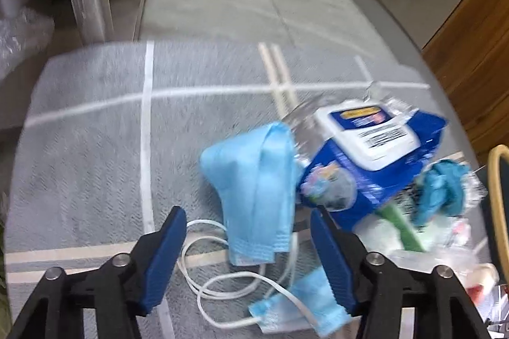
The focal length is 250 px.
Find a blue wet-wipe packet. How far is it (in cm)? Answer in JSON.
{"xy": [369, 157], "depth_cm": 14.5}
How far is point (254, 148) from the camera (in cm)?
13.0
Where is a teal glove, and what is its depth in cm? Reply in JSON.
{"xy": [440, 191], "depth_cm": 14.2}
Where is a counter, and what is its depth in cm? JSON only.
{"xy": [90, 145], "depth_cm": 16.0}
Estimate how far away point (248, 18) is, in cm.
64.8
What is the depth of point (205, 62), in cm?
21.9
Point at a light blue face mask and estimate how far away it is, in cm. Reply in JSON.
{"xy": [256, 185], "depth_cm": 12.7}
